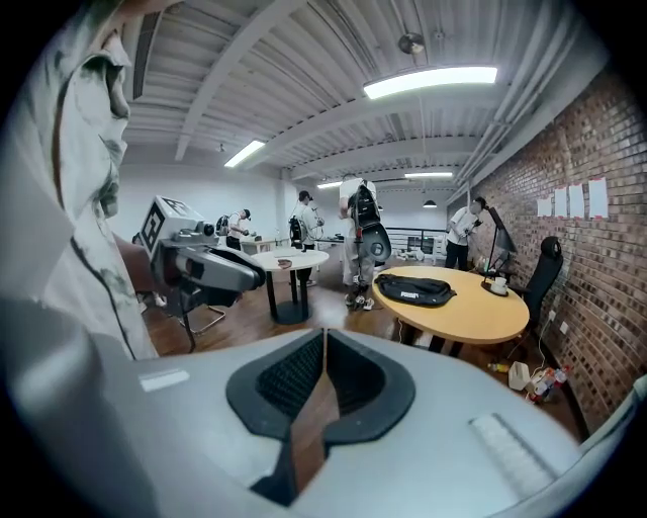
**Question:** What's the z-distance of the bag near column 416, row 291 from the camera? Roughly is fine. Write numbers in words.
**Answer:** Seventy-six centimetres

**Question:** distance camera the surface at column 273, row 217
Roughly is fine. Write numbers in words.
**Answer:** Four hundred ninety-five centimetres

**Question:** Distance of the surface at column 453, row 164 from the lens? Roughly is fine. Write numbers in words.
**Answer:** Three hundred sixty-five centimetres

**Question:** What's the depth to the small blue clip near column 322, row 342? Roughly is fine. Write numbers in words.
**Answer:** Not found

